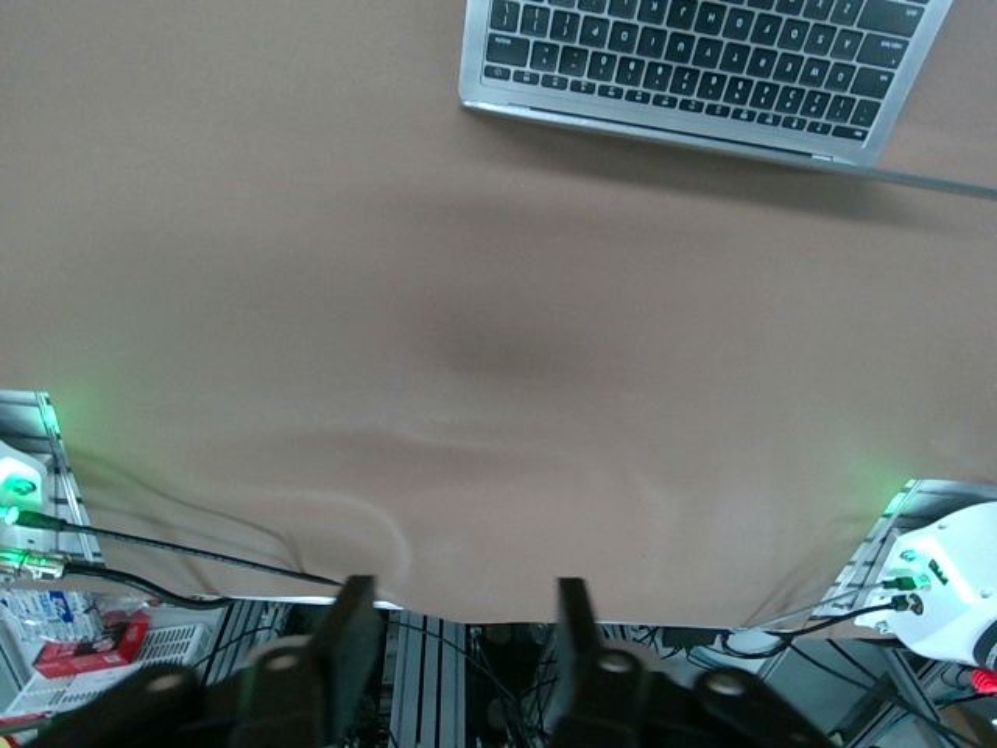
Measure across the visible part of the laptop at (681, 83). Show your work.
True span ≈ 30.6 cm
Endpoints: (460, 83), (913, 83)
Span in pixels = 913 − 460 = 453 px
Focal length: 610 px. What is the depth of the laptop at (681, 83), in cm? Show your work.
Distance = focal length × true span ÷ span in pixels = 610 × 30.6 ÷ 453 = 41.2 cm
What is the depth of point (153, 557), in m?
0.61
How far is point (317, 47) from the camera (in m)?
0.38
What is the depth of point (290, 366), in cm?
50.1
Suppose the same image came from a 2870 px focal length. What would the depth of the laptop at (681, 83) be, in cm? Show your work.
Distance = focal length × true span ÷ span in pixels = 2870 × 30.6 ÷ 453 = 193.9 cm
